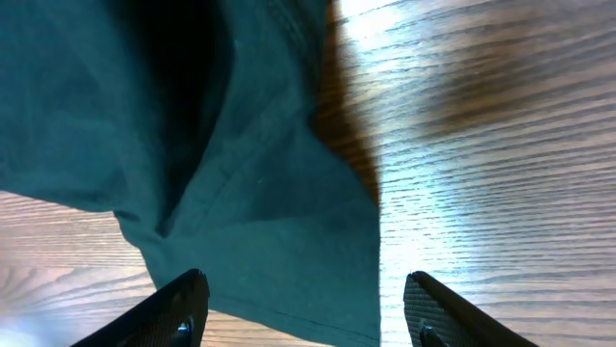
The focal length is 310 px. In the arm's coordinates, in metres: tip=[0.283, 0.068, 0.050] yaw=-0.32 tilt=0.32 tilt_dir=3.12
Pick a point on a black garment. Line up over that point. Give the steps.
Black garment: at (217, 173)
Where the gripper would land: (345, 187)
Gap right in the picture ≈ -0.066 m
Gap up in the picture ≈ -0.004 m
Picture right, in the arm's axes = (cos(yaw), sin(yaw)) = (cos(-0.32), sin(-0.32)) = (0.949, -0.315)
Picture up, in the arm's axes = (-sin(yaw), cos(yaw)) = (0.315, 0.949)
Move = gap right × picture right + gap up × picture up = -0.066 × (0.949, -0.315) + (-0.004) × (0.315, 0.949) = (-0.064, 0.017) m
Target = tip + move = (0.283, 0.068) + (-0.064, 0.017) = (0.219, 0.085) m
Distance to move = √((-0.064)² + 0.017²) = 0.066 m
Lined up before moving (within 0.02 m)? 0.066 ≥ 0.02, so no
